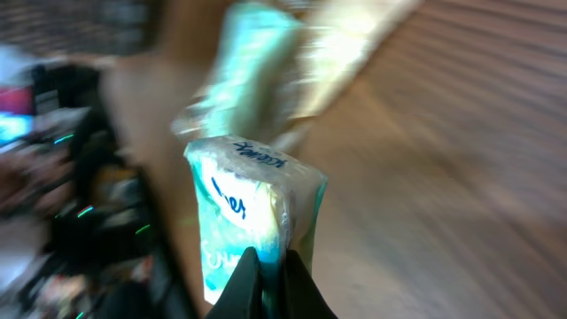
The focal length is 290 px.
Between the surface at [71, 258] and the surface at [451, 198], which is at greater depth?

the surface at [71, 258]

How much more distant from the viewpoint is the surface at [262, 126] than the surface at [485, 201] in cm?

8.7cm

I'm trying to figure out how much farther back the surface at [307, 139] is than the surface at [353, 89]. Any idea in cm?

3.2cm

